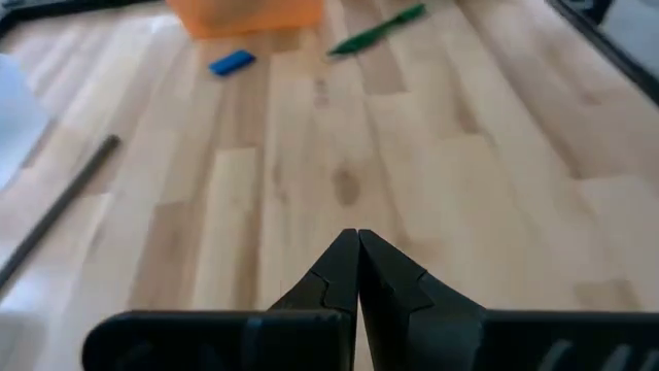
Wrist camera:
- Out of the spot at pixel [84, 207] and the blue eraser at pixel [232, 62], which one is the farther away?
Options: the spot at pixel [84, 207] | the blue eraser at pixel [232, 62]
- the blue eraser at pixel [232, 62]
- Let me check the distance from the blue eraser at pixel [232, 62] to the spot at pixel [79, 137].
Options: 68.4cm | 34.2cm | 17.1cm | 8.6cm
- 17.1cm
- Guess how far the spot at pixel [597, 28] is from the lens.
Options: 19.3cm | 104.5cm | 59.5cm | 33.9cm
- 33.9cm
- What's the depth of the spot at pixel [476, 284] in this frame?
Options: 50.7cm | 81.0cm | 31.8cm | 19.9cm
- 19.9cm
